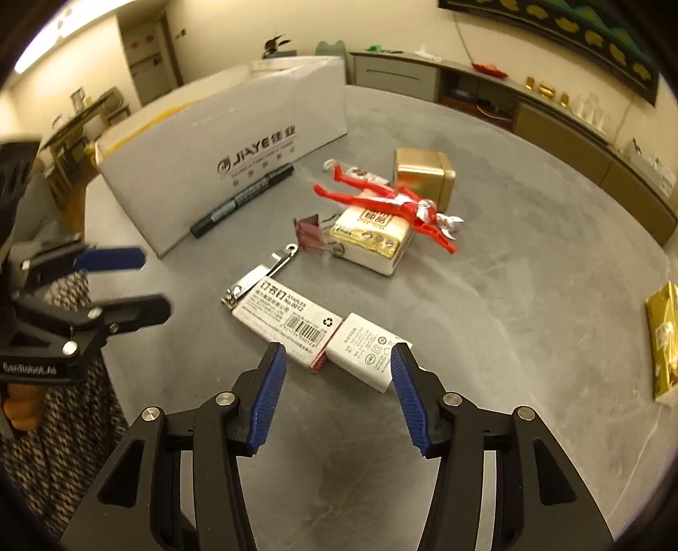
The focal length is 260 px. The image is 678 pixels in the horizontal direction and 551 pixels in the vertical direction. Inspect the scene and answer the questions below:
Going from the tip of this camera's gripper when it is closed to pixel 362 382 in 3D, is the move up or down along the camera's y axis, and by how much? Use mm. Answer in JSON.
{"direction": "down", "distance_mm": 26}

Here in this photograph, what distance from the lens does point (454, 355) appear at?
15.5 cm

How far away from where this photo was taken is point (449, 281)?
0.620ft

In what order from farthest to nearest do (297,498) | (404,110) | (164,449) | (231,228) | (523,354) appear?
(404,110) → (231,228) → (523,354) → (297,498) → (164,449)

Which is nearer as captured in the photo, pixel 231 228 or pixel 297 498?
pixel 297 498

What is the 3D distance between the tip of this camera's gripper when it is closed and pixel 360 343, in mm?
24

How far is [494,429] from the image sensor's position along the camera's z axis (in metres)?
0.063

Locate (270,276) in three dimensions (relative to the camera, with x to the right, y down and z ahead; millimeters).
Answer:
(-51, -3, 200)

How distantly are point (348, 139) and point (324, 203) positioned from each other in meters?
0.154

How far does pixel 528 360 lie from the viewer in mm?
145

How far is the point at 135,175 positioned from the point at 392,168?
27.0 cm

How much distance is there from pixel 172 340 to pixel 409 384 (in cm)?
17.9

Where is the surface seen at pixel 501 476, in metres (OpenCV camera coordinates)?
(0.052, 0.062, 0.052)

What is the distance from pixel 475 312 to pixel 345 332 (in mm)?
98

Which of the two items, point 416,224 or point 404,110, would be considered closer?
point 416,224

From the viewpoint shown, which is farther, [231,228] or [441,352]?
[231,228]

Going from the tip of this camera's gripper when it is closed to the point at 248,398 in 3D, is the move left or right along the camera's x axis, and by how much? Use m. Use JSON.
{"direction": "left", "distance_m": 0.030}

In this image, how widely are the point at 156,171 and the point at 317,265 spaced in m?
0.168

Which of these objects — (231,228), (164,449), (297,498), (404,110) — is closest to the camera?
(164,449)

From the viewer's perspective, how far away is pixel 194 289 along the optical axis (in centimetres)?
20.1

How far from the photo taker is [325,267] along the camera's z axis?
0.204 meters

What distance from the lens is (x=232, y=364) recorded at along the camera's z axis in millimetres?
163

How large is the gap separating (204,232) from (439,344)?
23.4cm

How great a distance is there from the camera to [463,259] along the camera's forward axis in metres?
0.200

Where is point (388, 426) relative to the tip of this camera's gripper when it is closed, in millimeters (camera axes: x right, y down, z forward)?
(30, 49, 6)

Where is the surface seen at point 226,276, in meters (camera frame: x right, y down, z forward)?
(-0.091, -0.003, 0.207)

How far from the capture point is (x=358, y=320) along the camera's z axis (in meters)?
0.157
